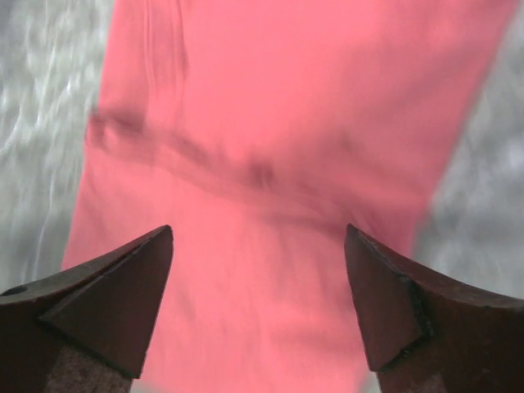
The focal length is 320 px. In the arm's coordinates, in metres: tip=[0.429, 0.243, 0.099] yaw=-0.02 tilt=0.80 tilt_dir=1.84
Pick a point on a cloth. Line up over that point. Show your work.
Cloth: at (257, 126)
Going straight down, the gripper lands at: (293, 209)
Offset right in the picture: about -0.025 m
Offset up in the picture: about 0.056 m
Picture right, in the arm's axes = (cos(yaw), sin(yaw)) = (cos(-0.02), sin(-0.02)) = (1.000, -0.020)
Picture up, in the arm's axes = (-sin(yaw), cos(yaw)) = (0.020, 1.000)
Move = offset right * picture right + offset up * picture up = -0.025 * (1.000, -0.020) + 0.056 * (0.020, 1.000) = (-0.024, 0.057) m
Target = tip + move = (0.429, 0.243) + (-0.024, 0.057) = (0.405, 0.300) m
Distance to move = sqrt((-0.024)^2 + 0.057^2) = 0.062 m
Lined up already (within 0.02 m)? 0.062 >= 0.02, so no
